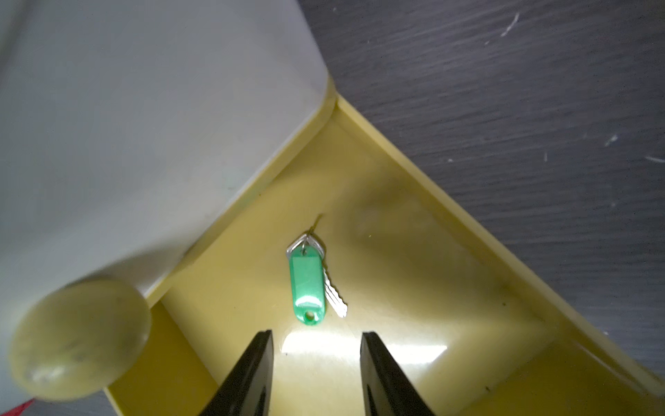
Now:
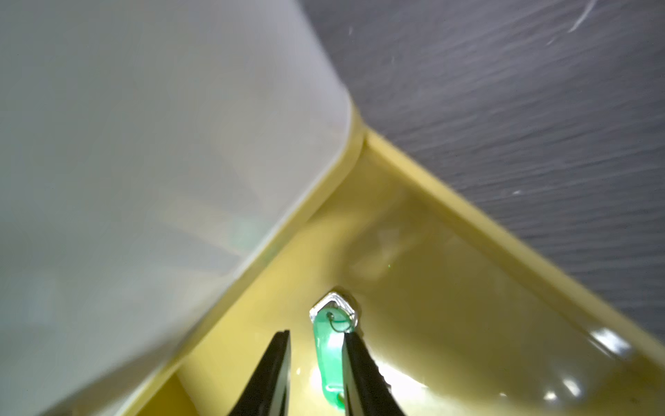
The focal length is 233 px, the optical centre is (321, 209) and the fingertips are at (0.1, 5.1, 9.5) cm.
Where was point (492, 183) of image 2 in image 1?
[434, 152]
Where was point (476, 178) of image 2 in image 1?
[422, 147]
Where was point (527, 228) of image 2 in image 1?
[454, 187]
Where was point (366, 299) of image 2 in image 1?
[332, 241]
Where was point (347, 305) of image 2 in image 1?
[317, 244]
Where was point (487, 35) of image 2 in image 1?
[442, 30]
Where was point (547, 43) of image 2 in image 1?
[484, 44]
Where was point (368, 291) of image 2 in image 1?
[334, 234]
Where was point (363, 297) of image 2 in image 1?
[330, 239]
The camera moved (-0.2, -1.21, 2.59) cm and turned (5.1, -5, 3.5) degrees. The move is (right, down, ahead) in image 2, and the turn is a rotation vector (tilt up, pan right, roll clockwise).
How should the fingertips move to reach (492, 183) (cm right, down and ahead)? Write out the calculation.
Match in image 1: (434, 152)
Lens distortion: small
With the camera's turn undone = (434, 152) rotated by (-5.1, 5, -3.5) degrees = (455, 164)
Shift in x = 455 - 492 = -37 px
Pixels from centre = 455 - 321 = 134 px
Depth = (focal length × move right - pixels from centre × move ahead) / shift = (233 × (-0.2) - 134 × 2.59) / (-37) = (-46.6 - 347.06) / (-37) = -393.66 / (-37) = 10.6 cm
Right of the camera = (x - centre x) × depth / focal length = (492 - 321) × 10.6 / 233 = 7.8 cm
Down from the camera = (y - centre y) × depth / focal length = (183 - 209) × 10.6 / 233 = -1.2 cm
Offset = (right, down, depth) - fingertips = (7.8, -1.2, 10.6) - (0.1, 5.1, 9.5) = (7.7, -6.3, 1.1) cm
Between the fingers? no
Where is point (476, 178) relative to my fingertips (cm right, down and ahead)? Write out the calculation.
Match in image 1: (422, 147)
Lens distortion: small
With the camera's turn undone = (422, 147) rotated by (-5.1, 5, -3.5) degrees = (441, 160)
Shift in x = 441 - 476 = -35 px
Pixels from centre = 441 - 321 = 120 px
Depth = (focal length × move right - pixels from centre × move ahead) / shift = (233 × (-0.2) - 120 × 2.59) / (-35) = (-46.6 - 310.8) / (-35) = -357.4 / (-35) = 10.2 cm
Right of the camera = (x - centre x) × depth / focal length = (476 - 321) × 10.2 / 233 = 6.8 cm
Down from the camera = (y - centre y) × depth / focal length = (178 - 209) × 10.2 / 233 = -1.4 cm
Offset = (right, down, depth) - fingertips = (6.8, -1.4, 10.2) - (0.1, 5.1, 9.5) = (6.7, -6.5, 0.7) cm
Between the fingers? no
